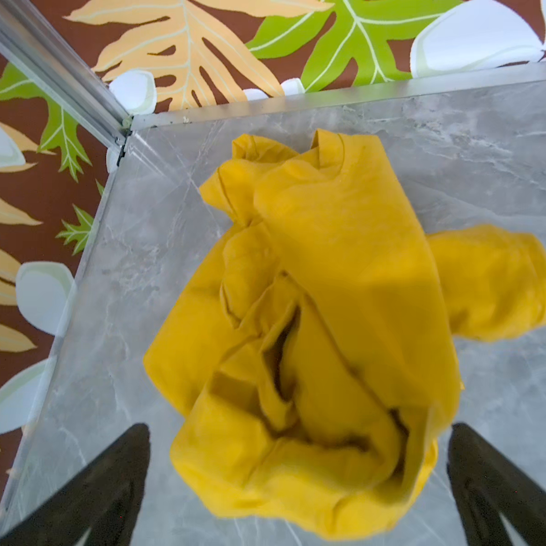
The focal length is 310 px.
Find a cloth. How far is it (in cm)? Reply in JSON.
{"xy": [335, 307], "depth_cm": 12.5}
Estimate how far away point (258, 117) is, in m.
0.318
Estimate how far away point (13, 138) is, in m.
0.304
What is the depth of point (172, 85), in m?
0.353
